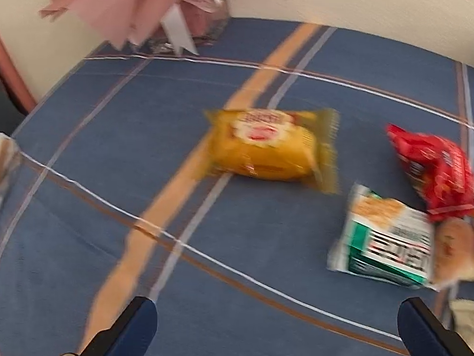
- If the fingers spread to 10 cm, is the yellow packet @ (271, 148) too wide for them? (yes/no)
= No.
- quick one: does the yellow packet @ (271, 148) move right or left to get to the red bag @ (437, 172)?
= right
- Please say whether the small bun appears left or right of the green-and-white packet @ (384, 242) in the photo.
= right
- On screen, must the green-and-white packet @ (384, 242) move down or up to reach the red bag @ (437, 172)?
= up
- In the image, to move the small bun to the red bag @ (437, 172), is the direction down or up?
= up
